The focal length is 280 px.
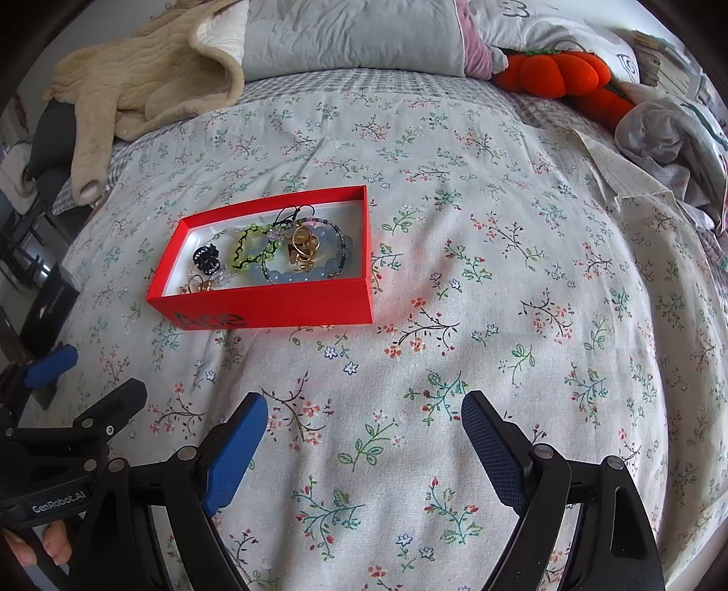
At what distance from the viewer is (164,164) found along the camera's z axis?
411 mm

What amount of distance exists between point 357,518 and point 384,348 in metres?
0.12

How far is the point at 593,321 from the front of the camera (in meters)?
0.19

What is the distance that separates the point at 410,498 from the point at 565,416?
13.0 centimetres

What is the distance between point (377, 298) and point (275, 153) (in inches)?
12.51

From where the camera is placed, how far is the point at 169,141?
39.6 centimetres

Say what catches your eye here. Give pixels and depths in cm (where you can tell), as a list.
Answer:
- green-and-black bracelet [251,248]
- beige fleece garment [151,73]
- orange plush [560,76]
- red open box [274,310]: 18.9 cm

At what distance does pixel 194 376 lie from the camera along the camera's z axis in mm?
204

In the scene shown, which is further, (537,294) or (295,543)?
(537,294)

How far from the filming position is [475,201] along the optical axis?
10.30 inches

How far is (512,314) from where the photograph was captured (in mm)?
206

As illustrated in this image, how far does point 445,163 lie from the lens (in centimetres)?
31.8

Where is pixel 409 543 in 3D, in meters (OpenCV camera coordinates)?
(0.028, 0.141, 0.133)

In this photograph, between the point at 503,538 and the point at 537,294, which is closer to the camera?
the point at 503,538

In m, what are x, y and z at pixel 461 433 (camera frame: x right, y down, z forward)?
(0.065, 0.077, 0.173)

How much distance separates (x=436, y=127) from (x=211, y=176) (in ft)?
1.15

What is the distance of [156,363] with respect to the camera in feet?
0.68

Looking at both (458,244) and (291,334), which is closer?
(291,334)
